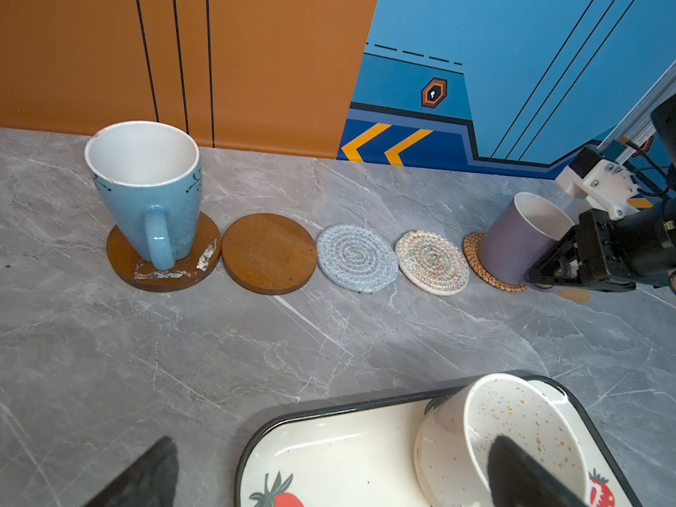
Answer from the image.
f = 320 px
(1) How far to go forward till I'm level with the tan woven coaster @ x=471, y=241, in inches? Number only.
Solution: 15.2
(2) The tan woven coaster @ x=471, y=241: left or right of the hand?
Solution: right
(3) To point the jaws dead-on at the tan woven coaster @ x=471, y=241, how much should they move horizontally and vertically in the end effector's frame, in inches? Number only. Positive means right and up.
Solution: 8.3, -3.5
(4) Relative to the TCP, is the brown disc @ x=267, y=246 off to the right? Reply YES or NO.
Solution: NO.
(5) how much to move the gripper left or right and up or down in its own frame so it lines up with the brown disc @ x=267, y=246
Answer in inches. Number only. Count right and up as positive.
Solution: -2.9, -2.1
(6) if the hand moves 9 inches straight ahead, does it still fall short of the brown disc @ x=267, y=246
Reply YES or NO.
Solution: YES.
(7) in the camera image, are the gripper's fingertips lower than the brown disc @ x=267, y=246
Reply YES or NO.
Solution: YES.
